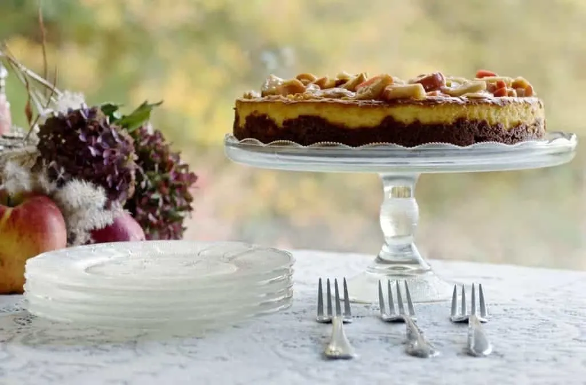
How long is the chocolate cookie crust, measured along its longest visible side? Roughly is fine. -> 258 millimeters.
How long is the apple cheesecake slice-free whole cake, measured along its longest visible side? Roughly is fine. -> 258 millimeters.
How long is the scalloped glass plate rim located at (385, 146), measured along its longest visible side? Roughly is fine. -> 291 millimeters.
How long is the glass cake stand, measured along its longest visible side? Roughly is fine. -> 286 millimeters.
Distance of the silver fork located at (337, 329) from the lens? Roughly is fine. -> Approximately 950 millimeters.
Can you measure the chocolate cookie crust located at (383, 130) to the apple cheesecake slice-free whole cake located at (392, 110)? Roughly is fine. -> 19 millimeters or so.
